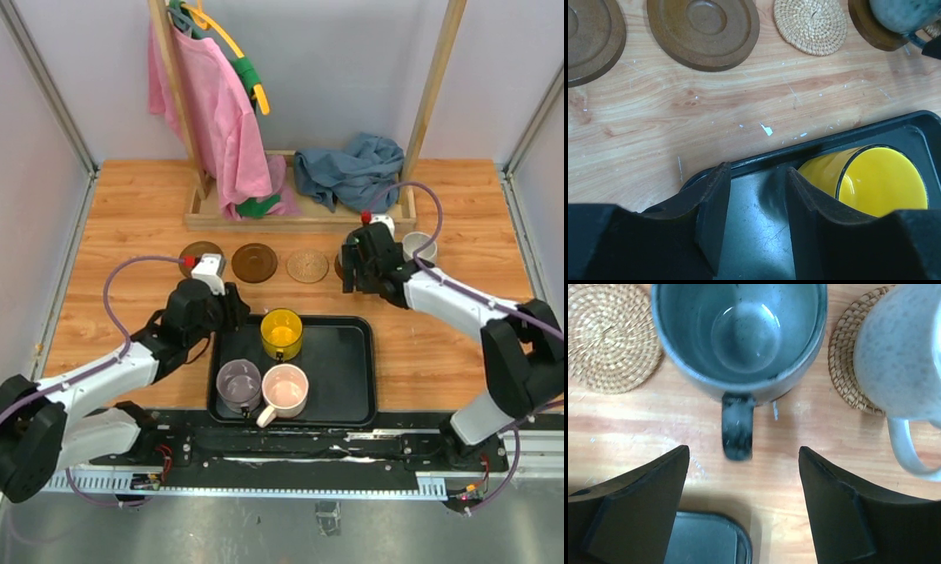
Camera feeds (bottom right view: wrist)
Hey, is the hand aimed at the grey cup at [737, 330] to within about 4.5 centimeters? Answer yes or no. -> Yes
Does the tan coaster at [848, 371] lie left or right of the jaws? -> right
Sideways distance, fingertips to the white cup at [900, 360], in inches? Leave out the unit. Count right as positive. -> +3.3
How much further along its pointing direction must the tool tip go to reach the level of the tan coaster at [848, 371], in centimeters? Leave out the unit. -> 7.5
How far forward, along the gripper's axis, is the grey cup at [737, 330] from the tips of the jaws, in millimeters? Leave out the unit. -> 96
